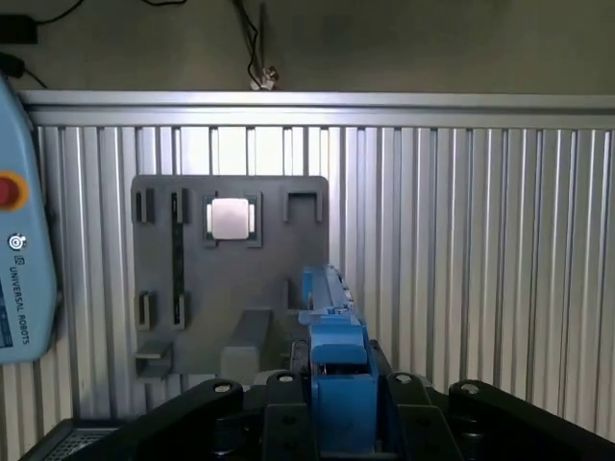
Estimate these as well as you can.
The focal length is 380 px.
Depth reading at the spot at column 266, row 334? A rough figure will do. Reply in plain English.
=> The camera is separated from the spot at column 266, row 334 by 32cm.
is the disk at column 332, row 322 nearer to camera compared to the small square processor chip at column 232, row 217
=> yes
Need to know if the spot at column 242, row 80 is further from the camera than the teach pendant at column 19, row 260.
=> yes
Give me the range from the camera to the grey fixture plate at column 251, row 289. A rough figure will do. Reply in plain English.
=> The grey fixture plate at column 251, row 289 appears at a camera distance of 41cm.
Could you estimate how far the spot at column 455, row 67 is from the camera? A rough figure will do. Reply in plain English.
=> The spot at column 455, row 67 is at a depth of 123cm.
For this image, determine the depth of the spot at column 446, row 301. A rough figure will do. Reply in plain English.
=> The z-distance from the camera to the spot at column 446, row 301 is 42cm.
